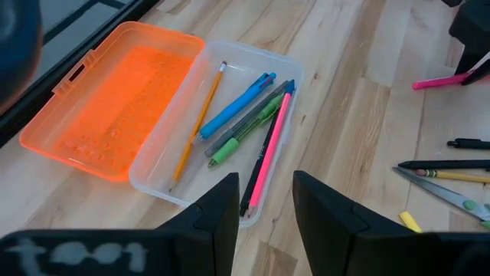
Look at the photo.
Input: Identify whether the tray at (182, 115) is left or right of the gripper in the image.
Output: Left
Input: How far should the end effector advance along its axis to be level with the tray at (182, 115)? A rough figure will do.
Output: 8in
